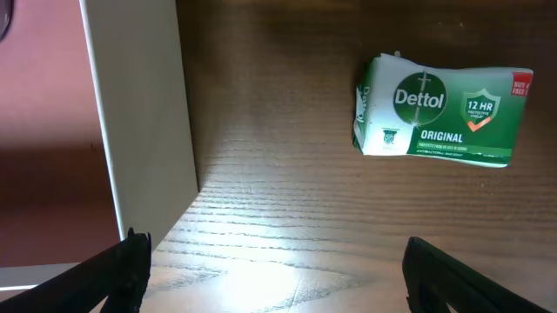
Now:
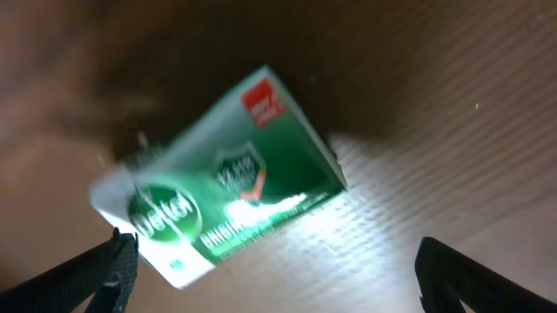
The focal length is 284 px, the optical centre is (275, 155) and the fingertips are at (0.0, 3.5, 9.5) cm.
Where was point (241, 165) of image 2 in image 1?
[485, 105]
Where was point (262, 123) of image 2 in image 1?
[513, 93]
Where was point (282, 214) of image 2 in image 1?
[473, 150]
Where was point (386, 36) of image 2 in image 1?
out of view
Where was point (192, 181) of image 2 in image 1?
[457, 93]
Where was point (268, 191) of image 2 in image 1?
[482, 131]
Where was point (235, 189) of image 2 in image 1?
[470, 115]
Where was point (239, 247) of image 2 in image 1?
[433, 152]
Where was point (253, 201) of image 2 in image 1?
[470, 130]
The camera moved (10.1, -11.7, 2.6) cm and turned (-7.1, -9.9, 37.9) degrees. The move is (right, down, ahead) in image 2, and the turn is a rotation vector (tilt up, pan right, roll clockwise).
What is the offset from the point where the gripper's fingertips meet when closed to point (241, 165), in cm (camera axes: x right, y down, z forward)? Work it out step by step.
Same point in image 1: (485, 105)
Lens distortion: small
Corrected for the turn = (485, 105) rotated by (7.1, 9.9, -37.9) degrees = (477, -104)
Parallax in y = -104 - 165 = -269 px
Pixels from centre = -104 - 155 = -259 px
Depth = (focal length * move down - pixels from centre * move ahead) / parallax = (284 * (-11.7) - (-259) * 2.6) / (-269) = (-3322.8 - (-673.4)) / (-269) = -2649.4 / (-269) = 9.8 cm
Right of the camera = (x - centre x) * depth / focal length = (241 - 275) * 9.8 / 284 = -1.2 cm
Down from the camera = (y - centre y) * depth / focal length = (165 - 155) * 9.8 / 284 = 0.3 cm
Offset = (right, down, depth) - fingertips = (-1.2, 0.3, 9.8) - (0.0, 3.5, 9.5) = (-1.2, -3.2, 0.3) cm
If I closed now, would that point be between the fingertips? no
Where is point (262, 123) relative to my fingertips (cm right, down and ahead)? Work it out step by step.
Same point in image 1: (513, 93)
Lens distortion: small
Corrected for the turn = (513, 93) rotated by (7.1, 9.9, -37.9) degrees = (501, -144)
Parallax in y = -144 - 123 = -267 px
Pixels from centre = -144 - 155 = -299 px
Depth = (focal length * move down - pixels from centre * move ahead) / parallax = (284 * (-11.7) - (-299) * 2.6) / (-267) = (-3322.8 - (-777.4)) / (-267) = -2545.4 / (-267) = 9.5 cm
Right of the camera = (x - centre x) * depth / focal length = (262 - 275) * 9.5 / 284 = -0.4 cm
Down from the camera = (y - centre y) * depth / focal length = (123 - 155) * 9.5 / 284 = -1.1 cm
Offset = (right, down, depth) - fingertips = (-0.4, -1.1, 9.5) - (0.0, 3.5, 9.5) = (-0.4, -4.6, 0.0) cm
If I closed now, would that point be between the fingertips? no
